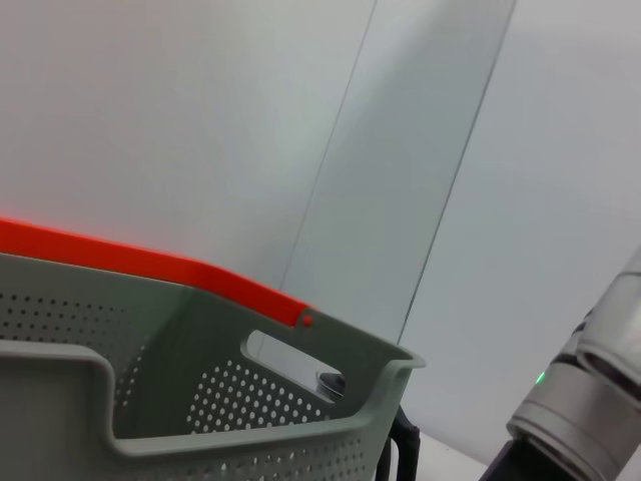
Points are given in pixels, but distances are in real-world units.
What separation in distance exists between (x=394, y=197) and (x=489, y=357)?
29.9cm

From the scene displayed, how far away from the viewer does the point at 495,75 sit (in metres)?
0.963

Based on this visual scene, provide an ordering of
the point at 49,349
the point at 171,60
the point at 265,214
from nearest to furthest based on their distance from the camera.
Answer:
the point at 49,349, the point at 171,60, the point at 265,214

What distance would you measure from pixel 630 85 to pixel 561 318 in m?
0.348

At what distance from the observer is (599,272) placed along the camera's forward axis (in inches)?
34.84

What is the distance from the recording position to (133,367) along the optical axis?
20.97 inches

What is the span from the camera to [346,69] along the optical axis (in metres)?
0.697

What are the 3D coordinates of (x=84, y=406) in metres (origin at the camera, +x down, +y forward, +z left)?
(0.056, 0.212, 0.079)

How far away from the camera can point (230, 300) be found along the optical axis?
549mm

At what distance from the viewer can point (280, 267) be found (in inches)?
27.46

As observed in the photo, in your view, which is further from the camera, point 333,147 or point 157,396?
point 333,147

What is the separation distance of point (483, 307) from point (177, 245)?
0.555m

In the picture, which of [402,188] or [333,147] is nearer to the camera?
[333,147]

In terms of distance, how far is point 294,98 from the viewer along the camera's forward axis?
642mm

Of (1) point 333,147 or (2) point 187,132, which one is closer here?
(2) point 187,132

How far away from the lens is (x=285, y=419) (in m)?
0.497

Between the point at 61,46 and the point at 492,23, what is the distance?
72.0cm

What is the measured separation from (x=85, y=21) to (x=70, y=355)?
326 millimetres

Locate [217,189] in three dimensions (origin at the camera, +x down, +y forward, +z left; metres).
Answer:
(-0.052, 0.589, 0.093)

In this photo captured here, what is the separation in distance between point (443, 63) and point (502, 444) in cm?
57.1

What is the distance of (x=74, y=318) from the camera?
0.481 meters

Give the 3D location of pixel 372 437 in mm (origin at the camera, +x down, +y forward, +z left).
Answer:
(123, 389, -37)

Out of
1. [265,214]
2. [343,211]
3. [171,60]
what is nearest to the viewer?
[171,60]
